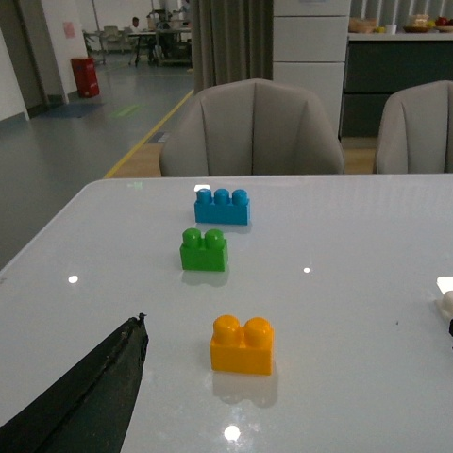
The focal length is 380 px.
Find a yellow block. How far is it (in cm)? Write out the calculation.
Position in the image: (241, 343)
Endpoints: (209, 343), (273, 347)
Size in pixels = sqrt((273 - 209)^2 + (347 - 343)^2) = 64 px
Real size: about 6.4 cm
Depth = focal length * real size / size in pixels = 380 * 6.4 / 64 = 38.0 cm
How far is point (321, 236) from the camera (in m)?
0.645
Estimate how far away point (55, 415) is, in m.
0.066
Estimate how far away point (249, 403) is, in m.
0.370
